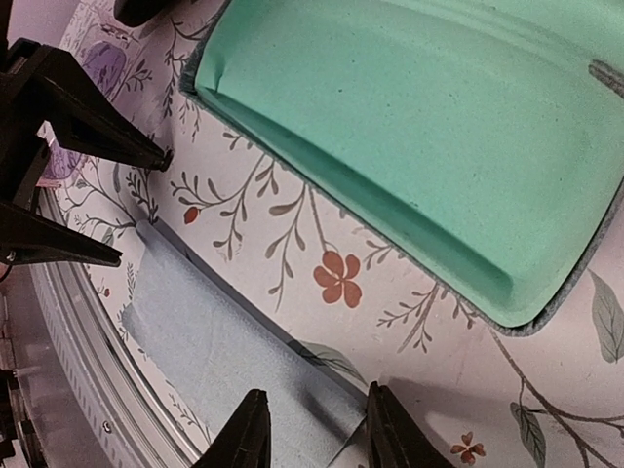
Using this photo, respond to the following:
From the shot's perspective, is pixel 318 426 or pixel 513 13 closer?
pixel 513 13

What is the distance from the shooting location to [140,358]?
0.539ft

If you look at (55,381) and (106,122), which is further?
(55,381)

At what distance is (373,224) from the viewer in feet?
0.265

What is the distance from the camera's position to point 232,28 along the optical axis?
128 millimetres

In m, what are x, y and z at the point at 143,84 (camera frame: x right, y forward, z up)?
(-0.110, 0.183, 0.096)

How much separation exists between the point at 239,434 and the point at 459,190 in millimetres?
84

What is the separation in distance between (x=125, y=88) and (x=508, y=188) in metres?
0.240

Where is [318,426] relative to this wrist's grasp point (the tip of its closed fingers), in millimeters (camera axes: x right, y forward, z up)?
(0, 11, -17)

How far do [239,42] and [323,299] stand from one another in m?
0.116

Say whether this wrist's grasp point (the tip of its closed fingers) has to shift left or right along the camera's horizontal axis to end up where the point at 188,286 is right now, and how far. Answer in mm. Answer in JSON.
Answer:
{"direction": "left", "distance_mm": 58}

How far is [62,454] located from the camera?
28.9 centimetres

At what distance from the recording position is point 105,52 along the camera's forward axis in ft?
0.778

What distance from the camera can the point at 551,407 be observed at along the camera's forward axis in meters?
0.067

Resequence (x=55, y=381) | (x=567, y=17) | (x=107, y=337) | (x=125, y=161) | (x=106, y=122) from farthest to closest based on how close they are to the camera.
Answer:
1. (x=55, y=381)
2. (x=107, y=337)
3. (x=125, y=161)
4. (x=106, y=122)
5. (x=567, y=17)

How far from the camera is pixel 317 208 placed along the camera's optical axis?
0.110 metres

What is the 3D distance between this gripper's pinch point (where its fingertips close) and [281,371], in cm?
2.4

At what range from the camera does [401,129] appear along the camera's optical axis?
94 millimetres

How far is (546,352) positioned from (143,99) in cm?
23.2

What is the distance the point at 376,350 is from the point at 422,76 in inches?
3.36

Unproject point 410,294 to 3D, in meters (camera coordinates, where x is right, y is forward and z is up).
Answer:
(0.028, 0.092, -0.018)

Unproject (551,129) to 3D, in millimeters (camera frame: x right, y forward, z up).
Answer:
(64, 71, 28)

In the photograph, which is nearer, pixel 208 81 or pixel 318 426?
pixel 318 426

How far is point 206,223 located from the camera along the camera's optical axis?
0.138 meters

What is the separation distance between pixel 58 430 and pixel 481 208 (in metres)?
0.490

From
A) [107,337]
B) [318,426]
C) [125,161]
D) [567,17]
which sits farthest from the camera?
[107,337]

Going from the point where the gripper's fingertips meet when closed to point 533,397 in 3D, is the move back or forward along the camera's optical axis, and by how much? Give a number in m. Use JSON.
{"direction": "back", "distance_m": 0.023}
